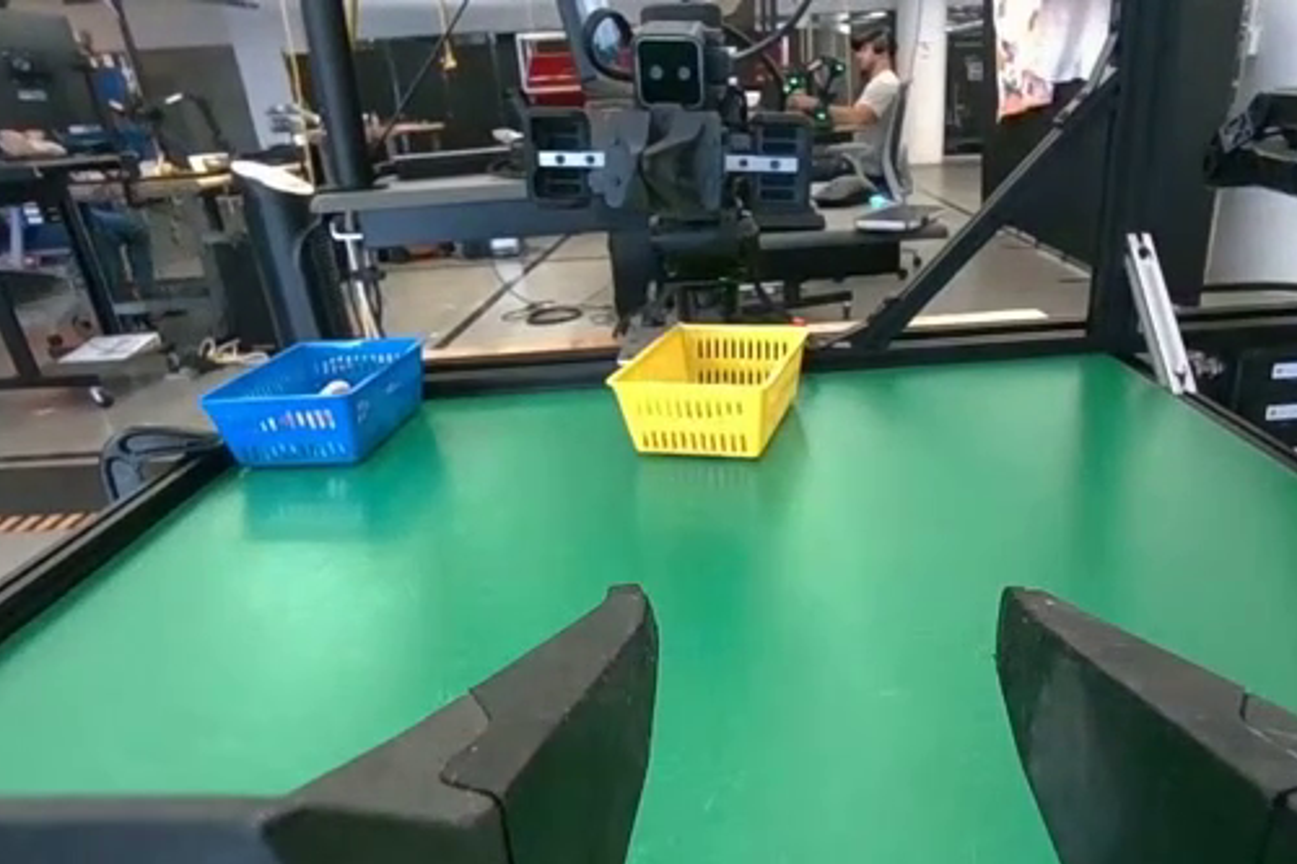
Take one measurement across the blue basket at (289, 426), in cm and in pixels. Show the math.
True size: about 15.3 cm
Edges: (203, 407), (418, 399)
Size in the image = sqrt((418 - 203)^2 + (407 - 399)^2) = 215 px
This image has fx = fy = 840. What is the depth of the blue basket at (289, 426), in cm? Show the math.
Depth = focal length * true size / size in the image = 840 * 15.3 / 215 = 59.8 cm
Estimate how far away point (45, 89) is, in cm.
328.9
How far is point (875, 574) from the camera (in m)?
0.44
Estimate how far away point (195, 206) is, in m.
3.64
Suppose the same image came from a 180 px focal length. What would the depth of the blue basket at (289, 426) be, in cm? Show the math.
Depth = focal length * true size / size in the image = 180 * 15.3 / 215 = 12.8 cm
